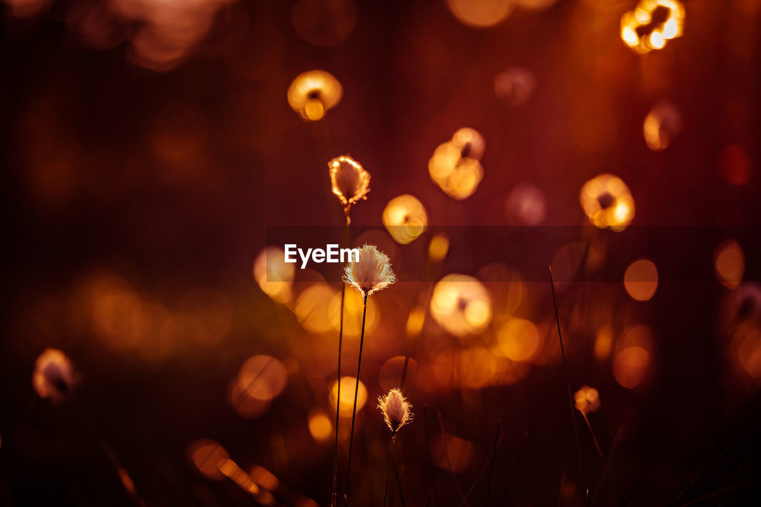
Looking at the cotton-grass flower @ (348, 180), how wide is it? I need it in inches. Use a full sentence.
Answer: Width-wise, the cotton-grass flower @ (348, 180) comes in at 1.0 inches.
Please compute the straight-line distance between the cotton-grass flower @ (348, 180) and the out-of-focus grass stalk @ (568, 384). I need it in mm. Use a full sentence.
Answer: The cotton-grass flower @ (348, 180) and the out-of-focus grass stalk @ (568, 384) sit about 185 millimeters from each other.
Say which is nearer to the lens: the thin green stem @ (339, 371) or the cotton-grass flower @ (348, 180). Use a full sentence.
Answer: In the depth comparison of the thin green stem @ (339, 371) and the cotton-grass flower @ (348, 180), the closer one is the thin green stem.
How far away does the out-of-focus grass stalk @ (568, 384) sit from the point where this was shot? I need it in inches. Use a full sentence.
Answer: From where the picture was taken, the out-of-focus grass stalk @ (568, 384) is about 11.3 inches away.
